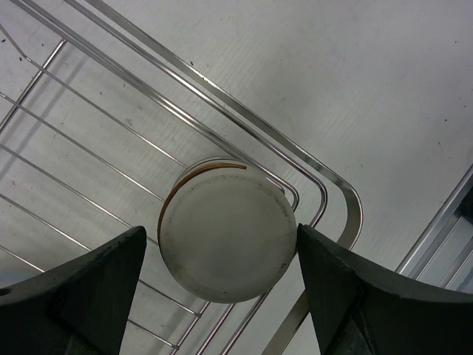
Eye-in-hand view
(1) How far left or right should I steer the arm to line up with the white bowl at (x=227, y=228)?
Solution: Right 0.002 meters.
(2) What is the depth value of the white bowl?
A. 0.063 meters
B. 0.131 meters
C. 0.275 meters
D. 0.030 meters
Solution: B
